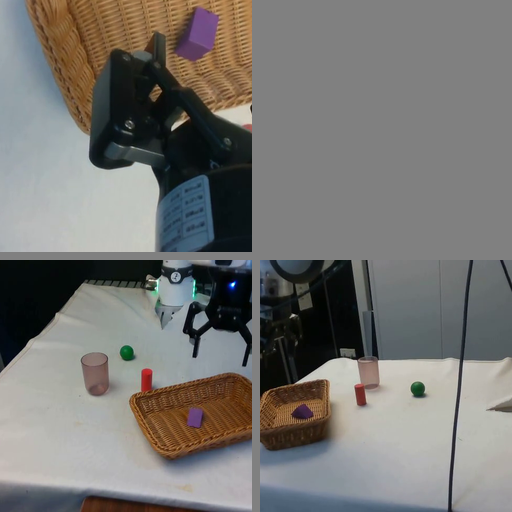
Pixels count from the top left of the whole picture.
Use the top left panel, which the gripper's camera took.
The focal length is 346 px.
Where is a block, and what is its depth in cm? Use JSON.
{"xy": [198, 33], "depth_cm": 39.1}
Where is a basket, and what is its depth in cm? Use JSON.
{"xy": [57, 29], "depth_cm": 35.5}
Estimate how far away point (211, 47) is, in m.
0.397
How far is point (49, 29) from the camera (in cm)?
34.3
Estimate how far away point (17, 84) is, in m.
0.426
